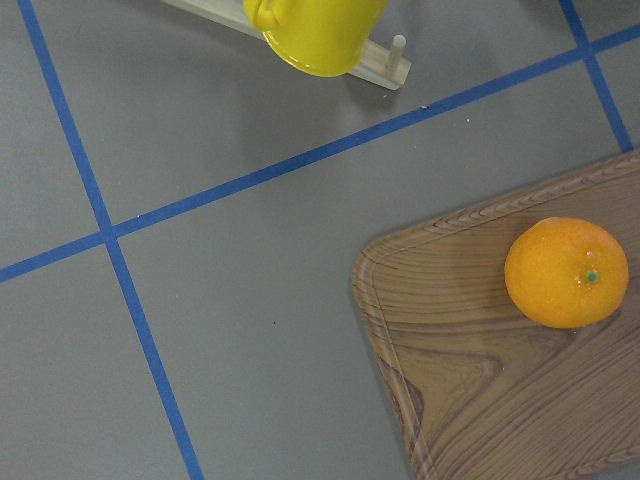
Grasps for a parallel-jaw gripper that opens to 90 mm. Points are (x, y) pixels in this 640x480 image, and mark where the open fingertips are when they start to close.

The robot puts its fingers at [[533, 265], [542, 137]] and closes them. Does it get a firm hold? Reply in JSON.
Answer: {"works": false, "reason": "finger_hits_object"}

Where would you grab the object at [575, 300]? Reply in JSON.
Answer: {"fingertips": [[556, 338], [561, 207]]}

